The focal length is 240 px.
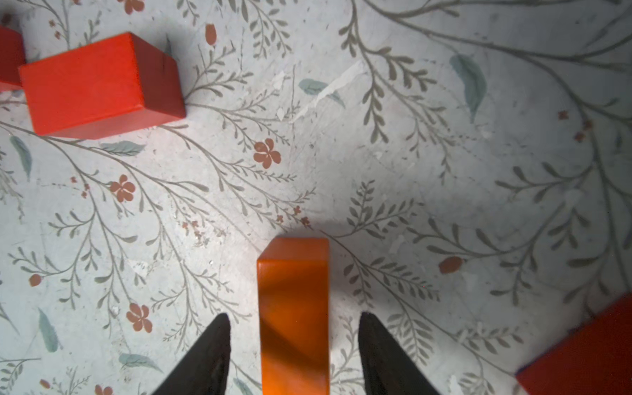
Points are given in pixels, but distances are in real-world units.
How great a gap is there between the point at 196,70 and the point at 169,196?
2.55 inches

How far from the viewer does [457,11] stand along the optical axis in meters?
0.105

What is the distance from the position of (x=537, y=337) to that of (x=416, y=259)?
62mm

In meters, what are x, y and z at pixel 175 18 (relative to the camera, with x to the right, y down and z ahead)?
(-0.072, -0.086, 0.115)

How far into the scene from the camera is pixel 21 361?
152mm

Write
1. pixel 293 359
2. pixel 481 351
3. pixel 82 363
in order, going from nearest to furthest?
pixel 293 359 → pixel 481 351 → pixel 82 363

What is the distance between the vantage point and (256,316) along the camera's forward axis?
5.18 inches

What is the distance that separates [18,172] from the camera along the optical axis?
5.26 inches

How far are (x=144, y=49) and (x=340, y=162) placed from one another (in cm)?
9.9

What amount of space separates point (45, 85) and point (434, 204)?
0.182 meters

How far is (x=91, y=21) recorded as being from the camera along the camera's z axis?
0.119 m

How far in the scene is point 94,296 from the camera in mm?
139

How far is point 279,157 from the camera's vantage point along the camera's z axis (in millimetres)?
119

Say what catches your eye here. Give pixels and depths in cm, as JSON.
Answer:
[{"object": "orange brick", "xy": [294, 319], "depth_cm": 9.9}]

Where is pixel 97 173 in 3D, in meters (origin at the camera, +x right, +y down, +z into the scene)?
(-0.128, -0.013, 0.129)

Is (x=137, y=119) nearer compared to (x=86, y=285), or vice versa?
(x=137, y=119)

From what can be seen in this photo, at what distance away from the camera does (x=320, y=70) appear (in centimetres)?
11.3

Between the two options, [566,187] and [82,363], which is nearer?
[566,187]
